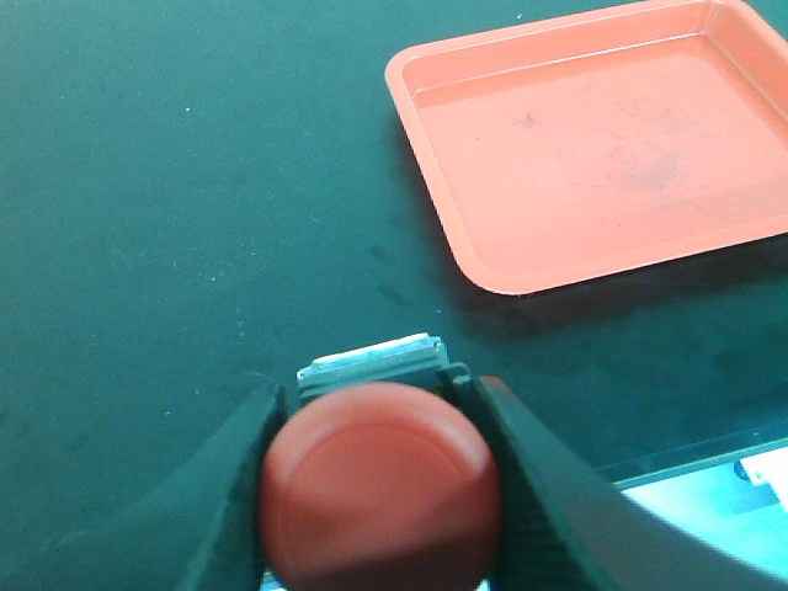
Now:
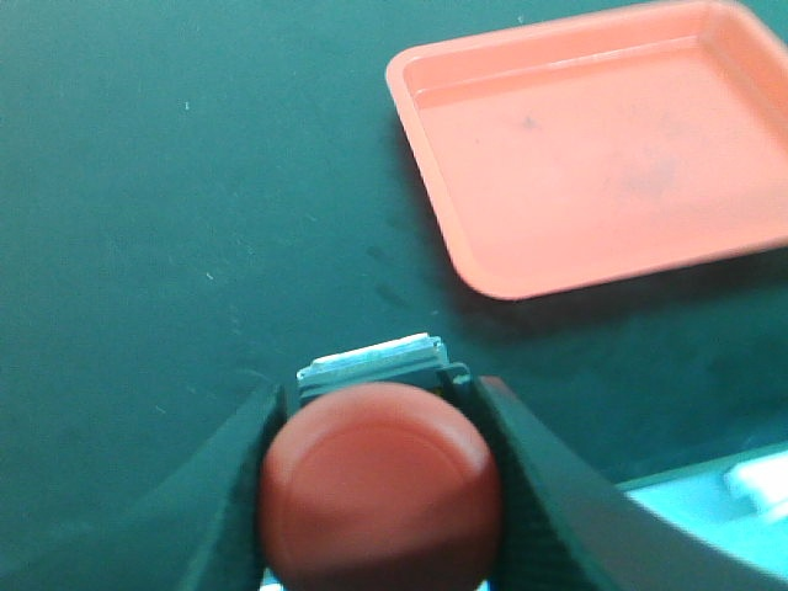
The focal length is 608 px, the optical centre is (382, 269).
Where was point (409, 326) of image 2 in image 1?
[412, 325]
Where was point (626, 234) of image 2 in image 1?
[629, 228]
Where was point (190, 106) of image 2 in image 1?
[190, 110]
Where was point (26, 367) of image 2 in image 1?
[31, 372]
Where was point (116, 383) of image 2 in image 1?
[121, 387]
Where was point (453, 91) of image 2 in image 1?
[453, 89]
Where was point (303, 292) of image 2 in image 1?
[306, 293]
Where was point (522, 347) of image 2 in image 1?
[527, 344]
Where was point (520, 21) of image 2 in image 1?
[519, 19]
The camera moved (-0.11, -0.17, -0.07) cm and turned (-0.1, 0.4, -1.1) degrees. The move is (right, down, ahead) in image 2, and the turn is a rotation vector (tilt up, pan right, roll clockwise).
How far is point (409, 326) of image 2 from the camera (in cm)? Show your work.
Same point in image 1: (412, 325)
Lens distortion: small
With the camera's turn undone = (412, 325) rotated by (0.1, -0.4, 1.1) degrees = (407, 324)
Disparity in x = 407 - 409 = -2 px, too small to triangulate
Estimated depth: about 40.7 cm
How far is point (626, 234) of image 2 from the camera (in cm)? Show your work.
Same point in image 1: (629, 228)
Lens distortion: small
With the camera's turn undone = (629, 228) rotated by (0.1, -0.4, 1.1) degrees = (625, 232)
Disparity in y = 232 - 234 = -2 px, too small to triangulate
Estimated depth: about 44.2 cm
